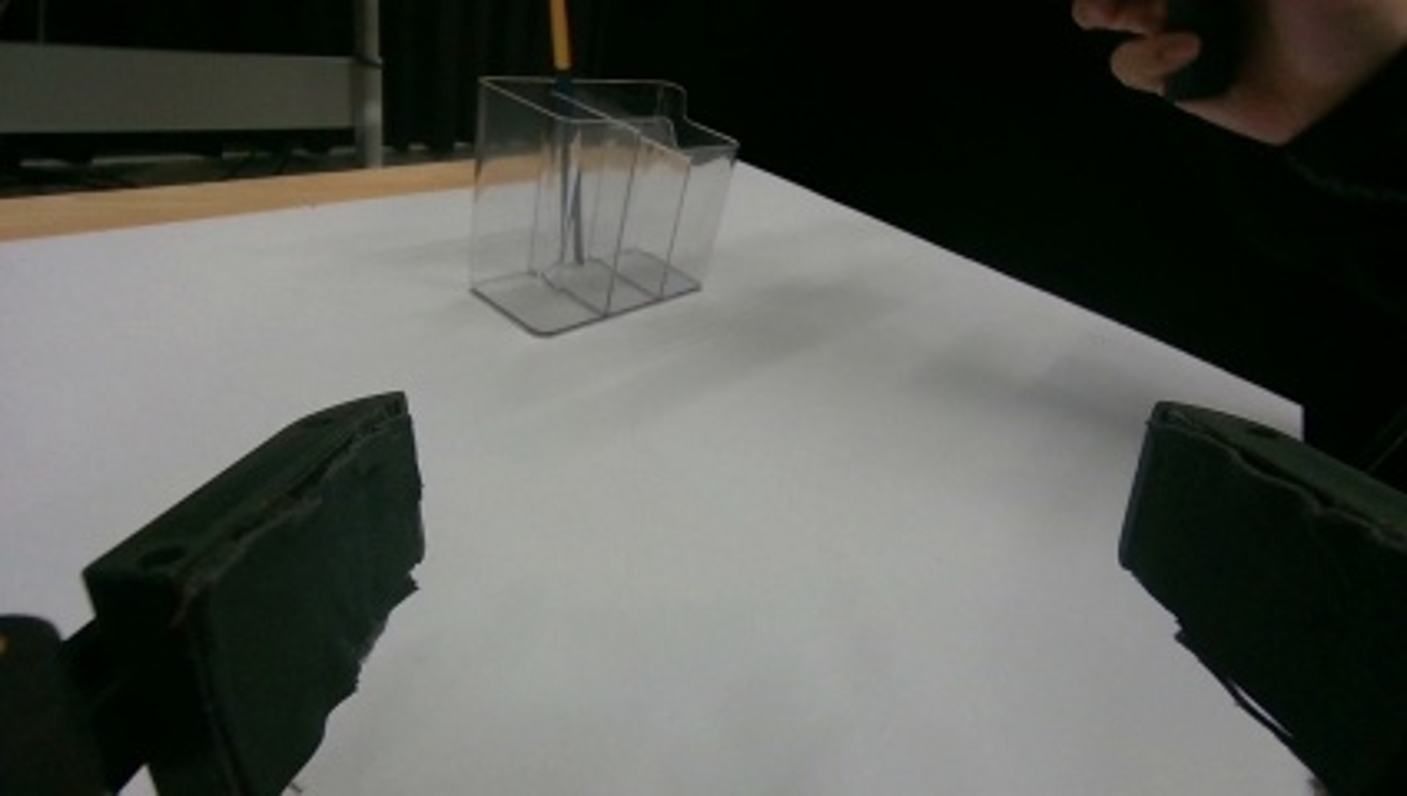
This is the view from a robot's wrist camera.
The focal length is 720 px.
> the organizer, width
Roughly 13.2 cm
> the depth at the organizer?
Roughly 31.8 cm
